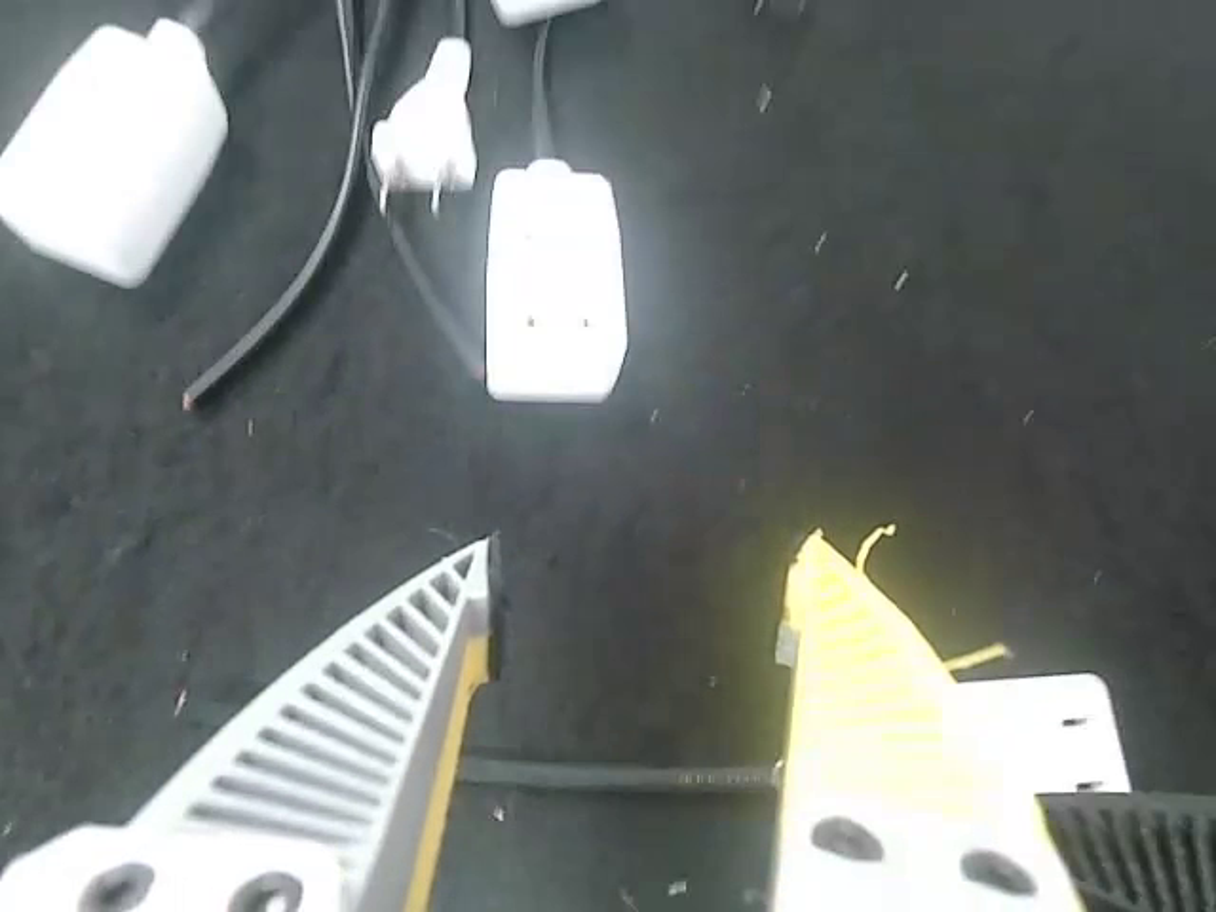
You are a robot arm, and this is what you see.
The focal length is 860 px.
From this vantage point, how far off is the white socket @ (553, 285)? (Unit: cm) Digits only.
19.0
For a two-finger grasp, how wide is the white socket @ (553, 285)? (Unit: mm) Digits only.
30
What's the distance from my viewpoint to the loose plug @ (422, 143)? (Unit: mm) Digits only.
210
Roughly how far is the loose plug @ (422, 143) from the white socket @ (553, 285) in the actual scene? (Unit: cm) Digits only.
5.4
